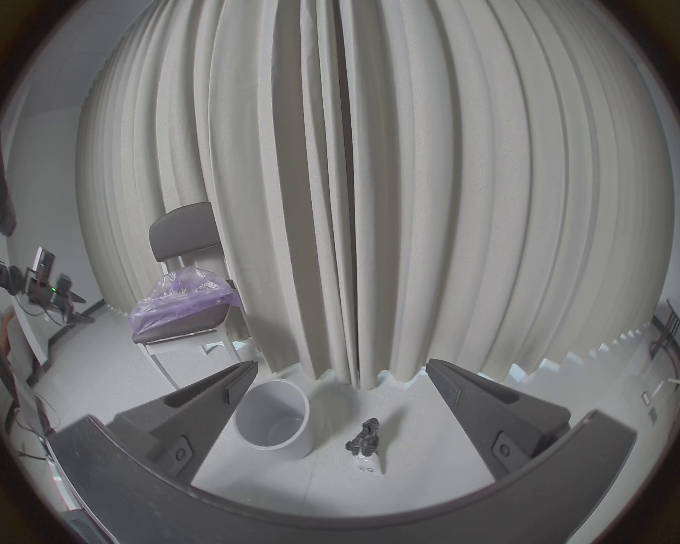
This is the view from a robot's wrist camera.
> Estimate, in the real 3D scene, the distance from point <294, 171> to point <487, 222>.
Approximately 556 millimetres.
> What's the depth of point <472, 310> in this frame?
Approximately 535 millimetres.
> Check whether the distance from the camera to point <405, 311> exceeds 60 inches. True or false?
False.
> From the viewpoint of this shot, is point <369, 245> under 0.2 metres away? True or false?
False.
